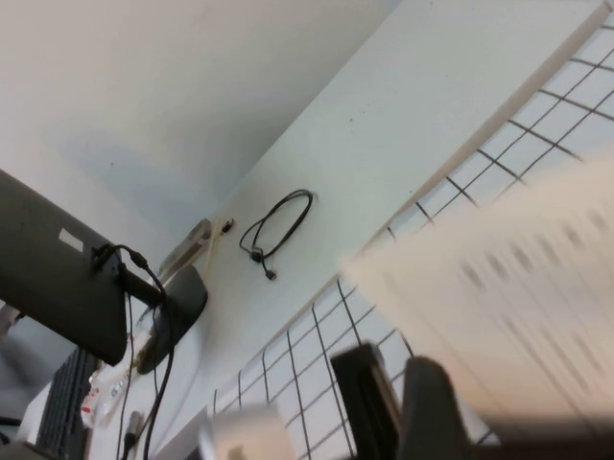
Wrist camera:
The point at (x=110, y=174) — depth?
about 119.8 centimeters

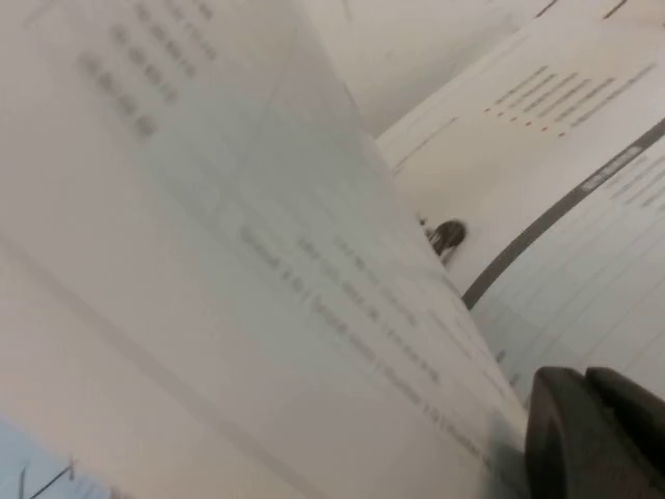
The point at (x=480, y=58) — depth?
about 38.7 centimeters

